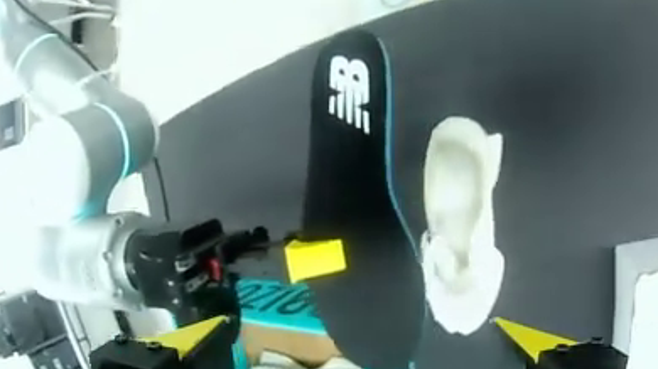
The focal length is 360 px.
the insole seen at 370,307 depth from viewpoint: 25 centimeters.
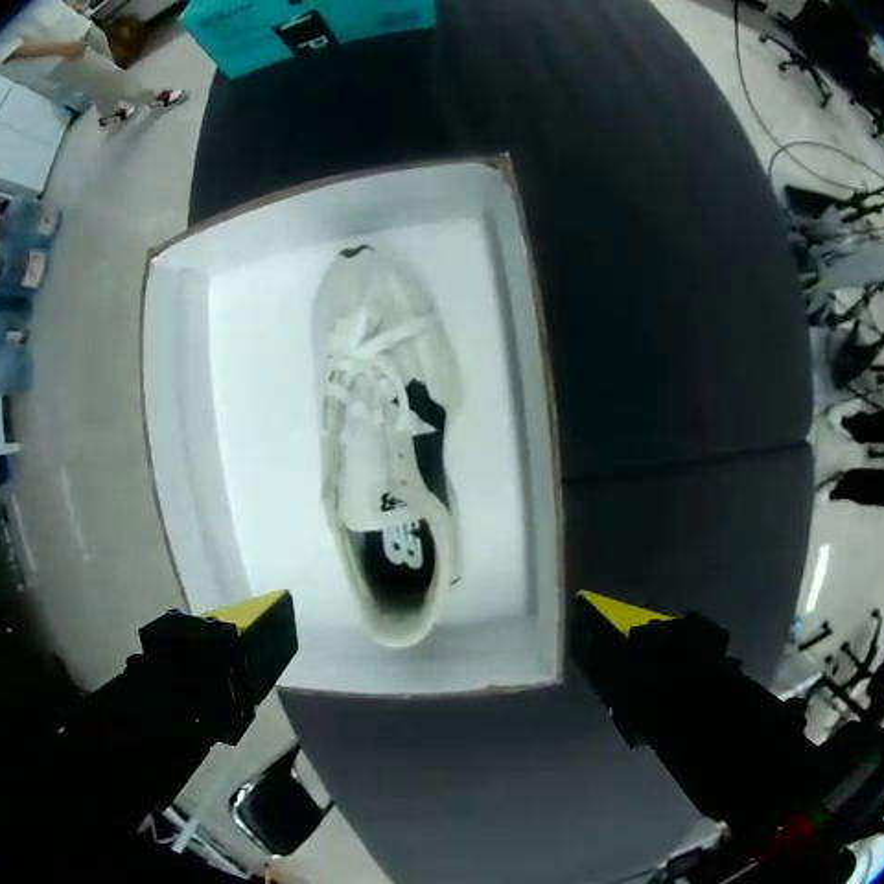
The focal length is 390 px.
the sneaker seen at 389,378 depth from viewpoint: 24 centimeters.
